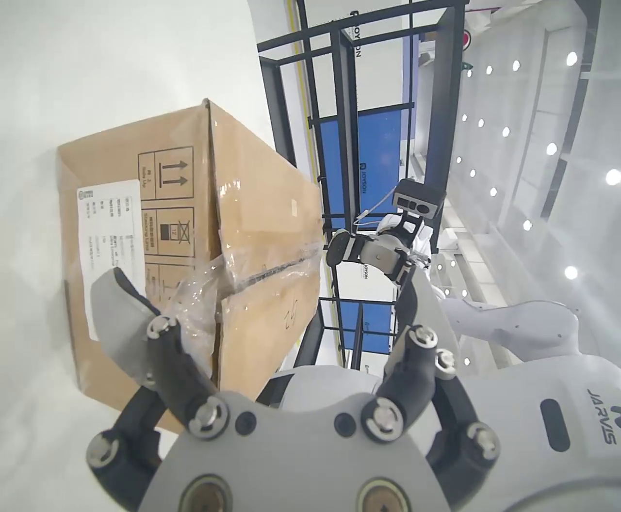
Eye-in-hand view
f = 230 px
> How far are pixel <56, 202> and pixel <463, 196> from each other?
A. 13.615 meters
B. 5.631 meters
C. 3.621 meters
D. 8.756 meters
B
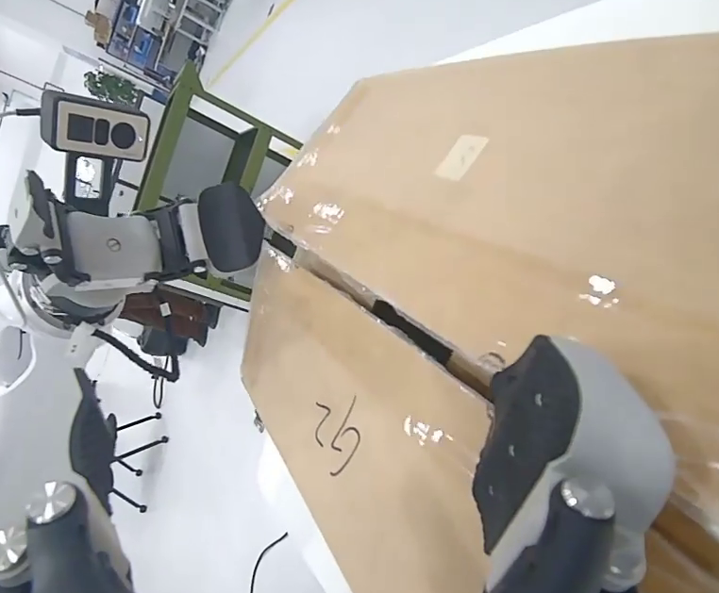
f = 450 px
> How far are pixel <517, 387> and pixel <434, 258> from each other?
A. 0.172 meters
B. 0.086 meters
B
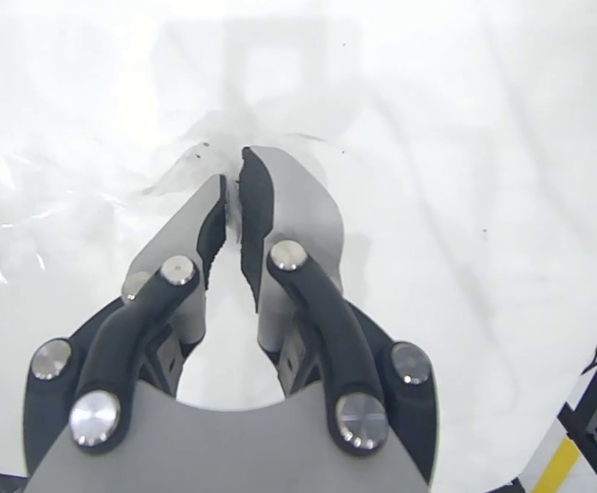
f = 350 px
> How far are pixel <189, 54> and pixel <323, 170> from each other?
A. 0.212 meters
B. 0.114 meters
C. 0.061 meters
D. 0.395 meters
C
